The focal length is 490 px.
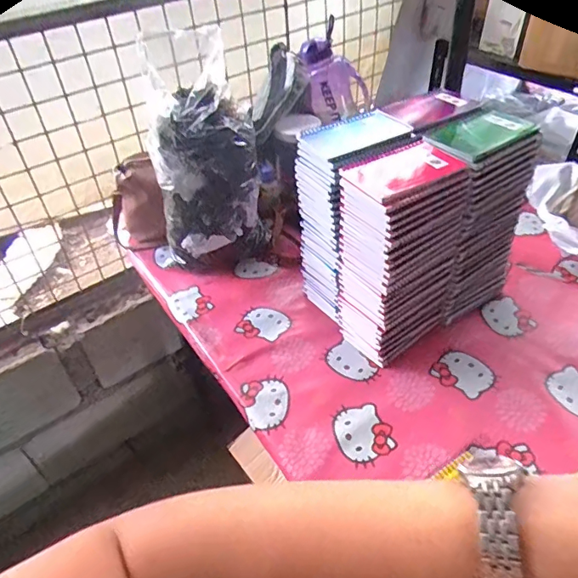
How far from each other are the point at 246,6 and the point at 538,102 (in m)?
1.010

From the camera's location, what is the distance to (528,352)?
0.720 meters

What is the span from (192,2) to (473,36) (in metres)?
0.679

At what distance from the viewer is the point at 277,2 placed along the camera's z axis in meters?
1.043

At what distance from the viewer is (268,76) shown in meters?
1.071

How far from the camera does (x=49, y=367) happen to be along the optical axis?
1.081 meters

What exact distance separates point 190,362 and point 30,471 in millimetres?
454

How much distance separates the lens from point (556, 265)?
84.7 cm

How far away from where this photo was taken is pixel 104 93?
95.3 cm

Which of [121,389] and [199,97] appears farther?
[121,389]

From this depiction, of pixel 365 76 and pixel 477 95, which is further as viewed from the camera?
pixel 477 95

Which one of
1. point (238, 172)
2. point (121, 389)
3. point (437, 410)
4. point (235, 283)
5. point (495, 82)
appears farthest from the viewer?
point (495, 82)

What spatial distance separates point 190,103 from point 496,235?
18.77 inches

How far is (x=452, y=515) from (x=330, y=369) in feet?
1.684

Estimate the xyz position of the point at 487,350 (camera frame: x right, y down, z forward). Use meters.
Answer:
(0.293, 0.091, 0.725)

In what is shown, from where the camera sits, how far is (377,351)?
712mm

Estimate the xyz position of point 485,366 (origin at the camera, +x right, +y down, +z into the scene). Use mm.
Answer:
(282, 111, 705)

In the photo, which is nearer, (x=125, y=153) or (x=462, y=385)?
(x=462, y=385)

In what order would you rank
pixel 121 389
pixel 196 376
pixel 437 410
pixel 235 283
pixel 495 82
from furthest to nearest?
pixel 495 82 > pixel 196 376 > pixel 121 389 > pixel 235 283 > pixel 437 410

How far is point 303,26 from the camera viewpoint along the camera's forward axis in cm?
110.4

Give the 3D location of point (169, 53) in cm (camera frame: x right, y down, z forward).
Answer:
(-23.0, -45.4, 94.7)

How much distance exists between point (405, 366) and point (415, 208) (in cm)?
25.8

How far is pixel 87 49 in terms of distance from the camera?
34.80 inches
